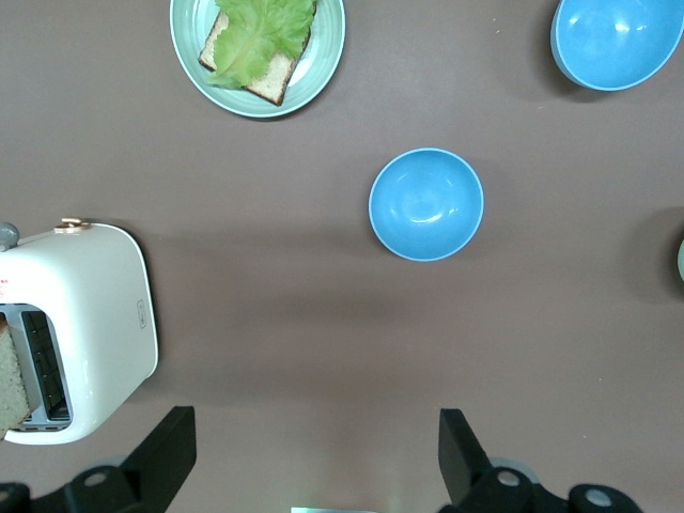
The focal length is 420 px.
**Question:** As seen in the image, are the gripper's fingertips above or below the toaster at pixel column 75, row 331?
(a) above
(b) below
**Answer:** (b) below

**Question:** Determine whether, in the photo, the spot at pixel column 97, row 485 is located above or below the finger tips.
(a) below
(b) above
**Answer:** (a) below

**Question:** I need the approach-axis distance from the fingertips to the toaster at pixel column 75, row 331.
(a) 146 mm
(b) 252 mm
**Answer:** (b) 252 mm

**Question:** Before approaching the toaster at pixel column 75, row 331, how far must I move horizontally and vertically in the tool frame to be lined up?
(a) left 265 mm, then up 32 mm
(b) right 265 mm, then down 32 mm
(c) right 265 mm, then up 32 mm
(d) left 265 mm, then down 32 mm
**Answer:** (d) left 265 mm, then down 32 mm

